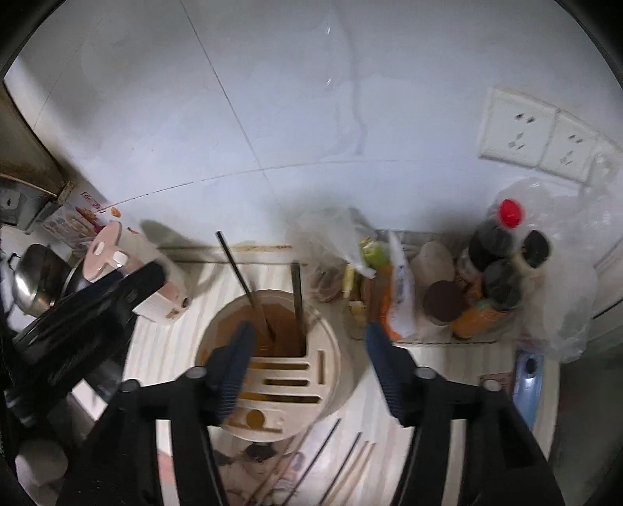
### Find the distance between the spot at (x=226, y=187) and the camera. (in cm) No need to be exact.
Roughly 35cm from the viewpoint.

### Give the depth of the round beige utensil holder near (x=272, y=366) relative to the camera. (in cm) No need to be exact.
Estimated at 21cm.

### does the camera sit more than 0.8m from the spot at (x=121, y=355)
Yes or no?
no

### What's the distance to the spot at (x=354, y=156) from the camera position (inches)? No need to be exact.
Looks like 11in.

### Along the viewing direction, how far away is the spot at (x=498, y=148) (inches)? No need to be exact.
Maybe 8in.

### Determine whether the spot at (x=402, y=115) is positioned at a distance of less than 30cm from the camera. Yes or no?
yes

